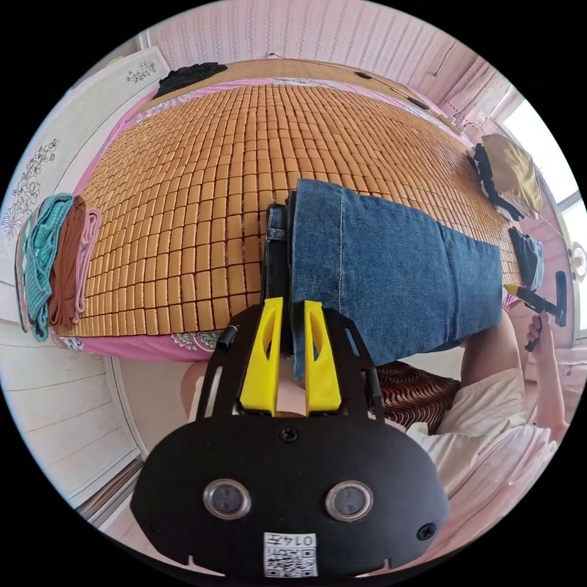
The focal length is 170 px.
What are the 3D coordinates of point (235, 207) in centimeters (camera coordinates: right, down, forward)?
(-12.5, -18.8, 30.9)

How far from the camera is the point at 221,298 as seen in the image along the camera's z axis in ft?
0.937

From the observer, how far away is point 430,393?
392 mm

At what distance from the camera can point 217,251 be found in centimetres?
29.6

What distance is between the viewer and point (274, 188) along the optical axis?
321mm

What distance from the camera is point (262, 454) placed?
0.040m

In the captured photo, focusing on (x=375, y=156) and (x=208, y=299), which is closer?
(x=208, y=299)

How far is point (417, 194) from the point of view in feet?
1.218

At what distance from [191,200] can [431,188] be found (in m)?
0.699

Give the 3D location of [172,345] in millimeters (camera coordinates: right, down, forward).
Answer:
(-251, 91, 289)

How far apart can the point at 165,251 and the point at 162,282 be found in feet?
0.215

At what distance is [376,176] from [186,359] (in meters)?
0.642

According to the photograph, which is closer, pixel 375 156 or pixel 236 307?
pixel 236 307

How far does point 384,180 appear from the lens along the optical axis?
363mm

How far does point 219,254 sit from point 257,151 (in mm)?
305

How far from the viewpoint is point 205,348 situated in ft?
0.979

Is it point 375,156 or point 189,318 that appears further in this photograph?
point 375,156

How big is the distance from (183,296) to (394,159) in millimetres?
706

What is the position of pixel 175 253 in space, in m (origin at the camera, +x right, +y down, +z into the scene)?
(-0.244, -0.094, 0.290)

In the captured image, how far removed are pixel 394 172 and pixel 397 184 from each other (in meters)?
0.059

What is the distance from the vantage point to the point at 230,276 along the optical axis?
291mm
